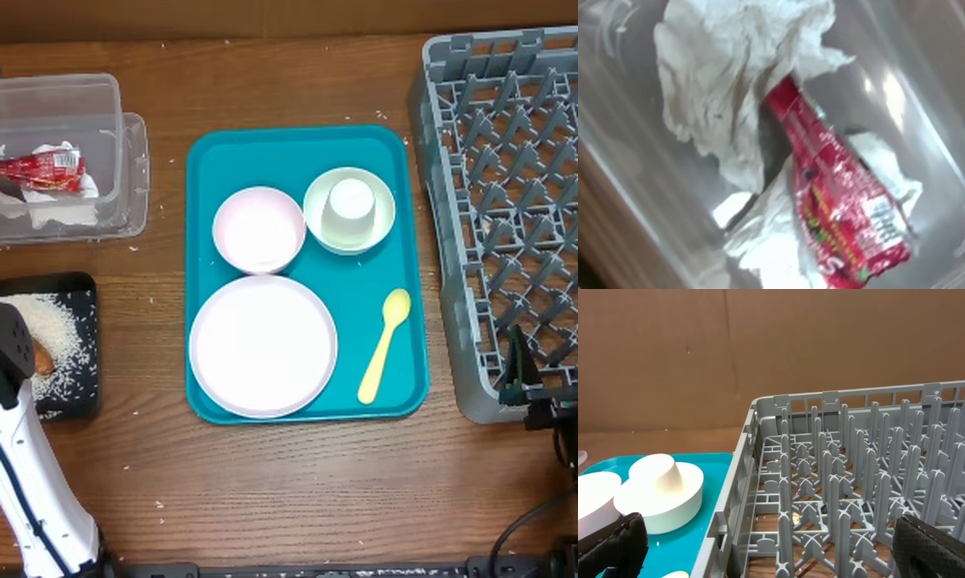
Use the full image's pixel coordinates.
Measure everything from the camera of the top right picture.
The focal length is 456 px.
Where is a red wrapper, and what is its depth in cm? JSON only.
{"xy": [841, 199], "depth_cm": 27.4}
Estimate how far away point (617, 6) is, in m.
0.284
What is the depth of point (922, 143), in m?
0.320
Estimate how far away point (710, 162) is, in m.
0.303
